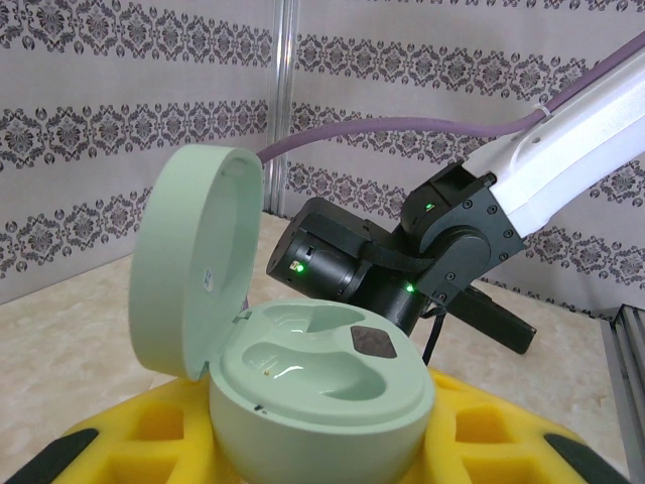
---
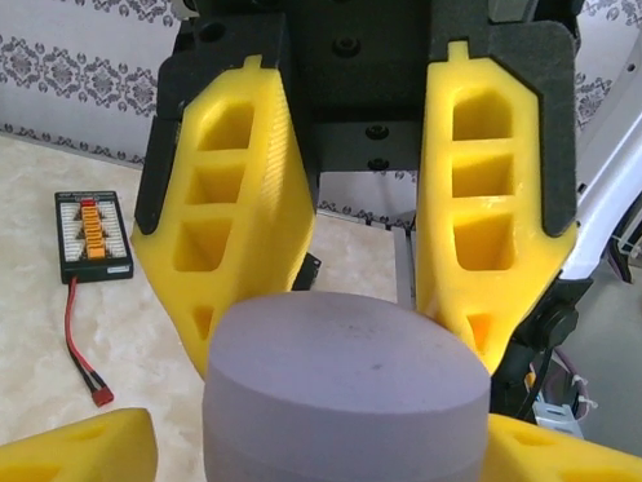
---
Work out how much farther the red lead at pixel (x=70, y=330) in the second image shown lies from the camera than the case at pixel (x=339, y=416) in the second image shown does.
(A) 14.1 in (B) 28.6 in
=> A
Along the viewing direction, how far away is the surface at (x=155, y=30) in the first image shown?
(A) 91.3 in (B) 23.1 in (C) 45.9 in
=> B
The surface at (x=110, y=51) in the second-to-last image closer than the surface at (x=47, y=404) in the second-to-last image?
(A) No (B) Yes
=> A
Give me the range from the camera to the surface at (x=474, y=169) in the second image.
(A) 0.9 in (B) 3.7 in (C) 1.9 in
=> B
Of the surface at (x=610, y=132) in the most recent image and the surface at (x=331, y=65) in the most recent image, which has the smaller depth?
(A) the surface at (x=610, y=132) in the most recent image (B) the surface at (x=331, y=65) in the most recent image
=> B
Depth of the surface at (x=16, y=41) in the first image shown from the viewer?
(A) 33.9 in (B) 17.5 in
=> B
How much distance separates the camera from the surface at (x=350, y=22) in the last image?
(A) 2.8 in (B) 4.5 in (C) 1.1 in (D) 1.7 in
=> B
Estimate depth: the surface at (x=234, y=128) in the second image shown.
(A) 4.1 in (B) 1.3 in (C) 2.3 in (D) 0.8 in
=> A
